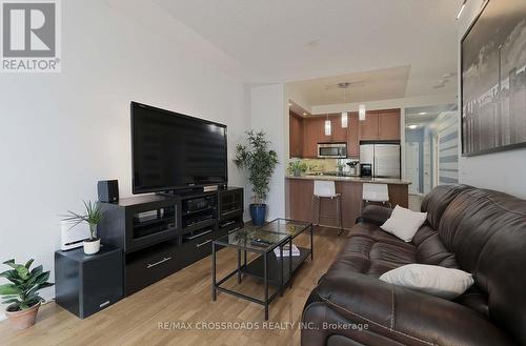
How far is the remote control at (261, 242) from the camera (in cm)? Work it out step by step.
Edges: (251, 240), (271, 244)
Physical span parallel to the image plane ≈ 18.2 cm
Apparent span = √((271 - 251)² + (244 - 240)²) = 20 px
Focal length ≈ 230 px
Distance = focal length × physical span / apparent span = 230 × 18.2 / 20 = 209.3 cm
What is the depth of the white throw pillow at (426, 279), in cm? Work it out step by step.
Edges: (385, 272), (470, 287)
Physical span parallel to the image plane ≈ 36.4 cm
Apparent span = √((470 - 385)² + (287 - 272)²) = 86 px
Distance = focal length × physical span / apparent span = 230 × 36.4 / 86 = 97.3 cm
